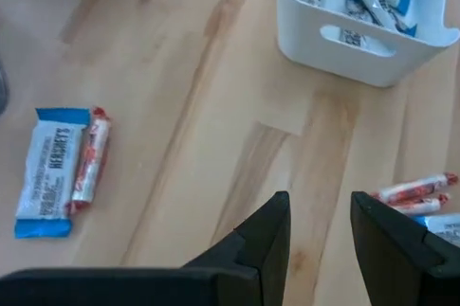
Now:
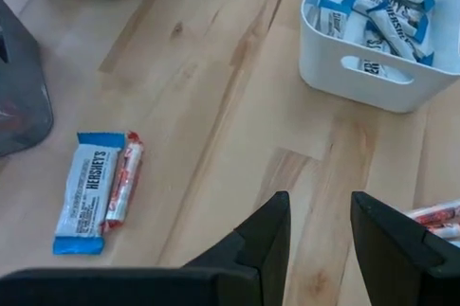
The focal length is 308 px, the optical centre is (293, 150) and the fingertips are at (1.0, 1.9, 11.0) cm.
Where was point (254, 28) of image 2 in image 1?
out of view
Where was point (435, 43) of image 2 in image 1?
[419, 14]
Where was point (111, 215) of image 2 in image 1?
[78, 196]
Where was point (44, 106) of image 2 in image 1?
out of view
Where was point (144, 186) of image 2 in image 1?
[113, 164]
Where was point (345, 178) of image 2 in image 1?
[325, 154]
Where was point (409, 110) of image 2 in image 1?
[390, 84]
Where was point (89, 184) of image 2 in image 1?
[52, 163]
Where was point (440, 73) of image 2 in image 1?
[422, 44]
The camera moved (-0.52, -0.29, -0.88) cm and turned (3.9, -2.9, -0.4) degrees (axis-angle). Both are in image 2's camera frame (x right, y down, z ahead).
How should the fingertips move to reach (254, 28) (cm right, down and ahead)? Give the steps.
Same point in image 1: out of view, so can't triangulate
Depth by eye ≈ 30.9 cm
Right of the camera = (x - centre x) * depth / focal length = (254 - 293) * 30.9 / 308 = -3.9 cm
Down from the camera = (y - centre y) * depth / focal length = (28 - 150) * 30.9 / 308 = -12.2 cm
From the fingertips = (right, down, depth) - fingertips = (-3.9, -12.2, 30.9) - (1.0, 1.9, 11.0) = (-4.9, -14.1, 19.9) cm
Would the fingertips close on that exact spot? no
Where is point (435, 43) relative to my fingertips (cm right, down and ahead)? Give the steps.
Same point in image 1: (419, 14)
Lens distortion: small
Corrected for the turn = (419, 14) rotated by (-3.9, 2.9, 0.4) degrees = (435, 37)
Disparity in y = 37 - 43 = -6 px, too small to triangulate
Depth by eye ≈ 30.6 cm
Right of the camera ≈ 14.2 cm
Down from the camera ≈ -10.8 cm
From the fingertips = (right, down, depth) - fingertips = (14.2, -10.8, 30.6) - (1.0, 1.9, 11.0) = (13.2, -12.7, 19.6) cm
Would the fingertips close on that exact spot? no
